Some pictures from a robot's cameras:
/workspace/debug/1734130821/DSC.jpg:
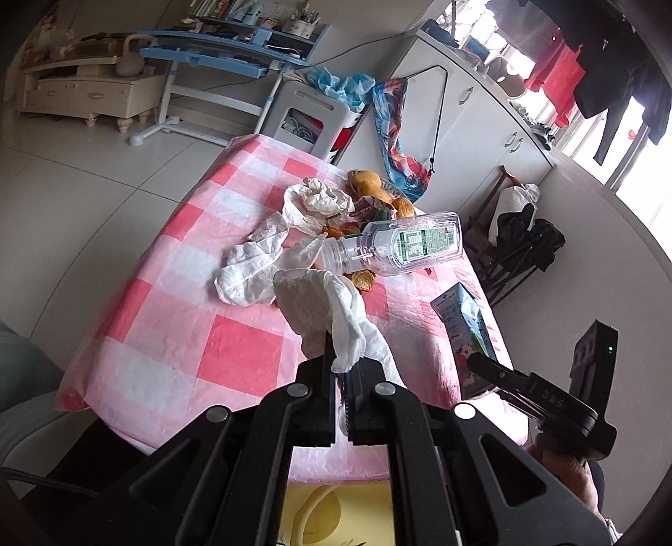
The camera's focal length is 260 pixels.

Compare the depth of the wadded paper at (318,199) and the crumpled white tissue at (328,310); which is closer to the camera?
crumpled white tissue

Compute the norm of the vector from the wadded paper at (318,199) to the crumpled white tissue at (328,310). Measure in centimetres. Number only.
21.8

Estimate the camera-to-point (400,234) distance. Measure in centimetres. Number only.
24.5

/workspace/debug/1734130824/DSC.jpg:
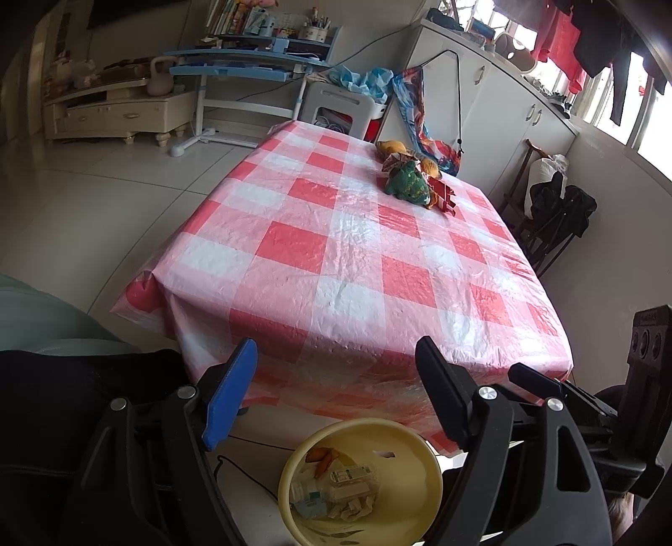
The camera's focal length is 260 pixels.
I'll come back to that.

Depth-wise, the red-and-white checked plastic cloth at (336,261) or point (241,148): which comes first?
red-and-white checked plastic cloth at (336,261)

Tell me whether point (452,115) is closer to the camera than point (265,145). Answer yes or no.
No

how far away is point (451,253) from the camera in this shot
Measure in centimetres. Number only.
30.6

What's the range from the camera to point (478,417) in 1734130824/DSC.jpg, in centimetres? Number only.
6.3

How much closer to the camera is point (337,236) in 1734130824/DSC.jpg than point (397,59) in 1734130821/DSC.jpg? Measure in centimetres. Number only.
63.1

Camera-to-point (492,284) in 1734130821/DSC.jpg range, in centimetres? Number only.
130.4

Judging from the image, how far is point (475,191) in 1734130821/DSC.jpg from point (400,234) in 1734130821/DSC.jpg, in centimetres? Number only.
142.8

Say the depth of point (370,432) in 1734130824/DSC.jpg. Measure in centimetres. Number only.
32.7

